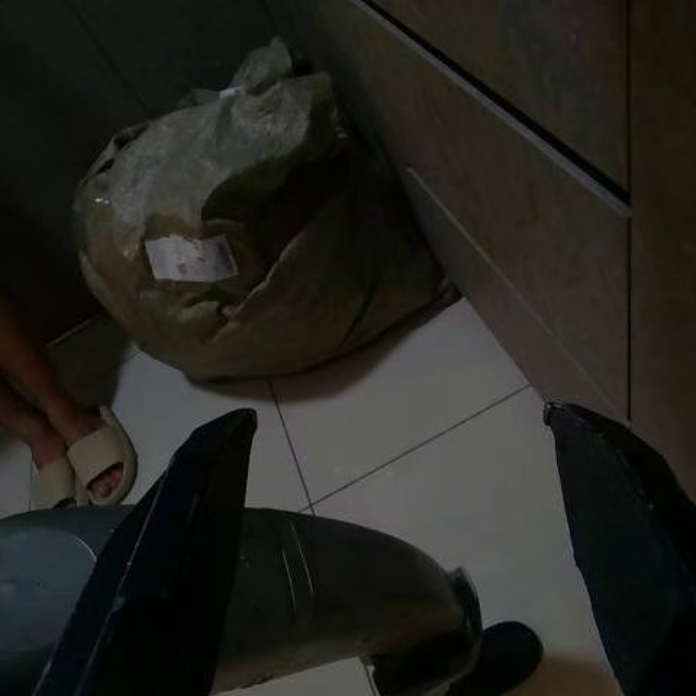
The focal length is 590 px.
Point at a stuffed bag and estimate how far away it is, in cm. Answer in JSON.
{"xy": [255, 218], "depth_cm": 79.1}
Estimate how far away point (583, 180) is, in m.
0.36
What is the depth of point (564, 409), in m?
0.11
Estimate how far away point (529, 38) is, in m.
0.33
